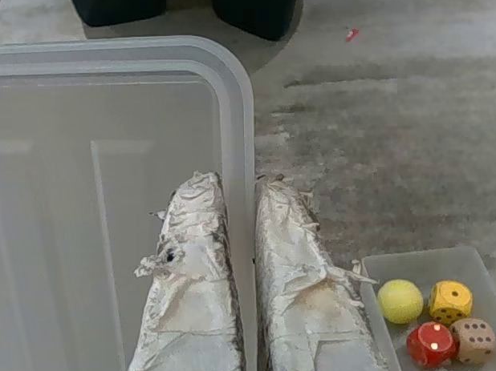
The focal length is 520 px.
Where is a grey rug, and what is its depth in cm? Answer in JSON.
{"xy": [450, 125], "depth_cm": 109.3}
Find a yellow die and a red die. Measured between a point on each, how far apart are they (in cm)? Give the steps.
Yellow die: pixel (450, 303), depth ~ 76.2 cm
Red die: pixel (428, 341), depth ~ 72.7 cm
Difference across the image ~ 6.8 cm
Depth difference = 76.2 - 72.7 = 3.5 cm
Total distance = sqrt(difference across the image**2 + depth difference**2) = sqrt(6.8**2 + 3.5**2) = 7.6 cm
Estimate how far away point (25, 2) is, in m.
1.56
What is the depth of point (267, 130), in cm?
111.4
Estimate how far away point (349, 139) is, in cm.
108.3
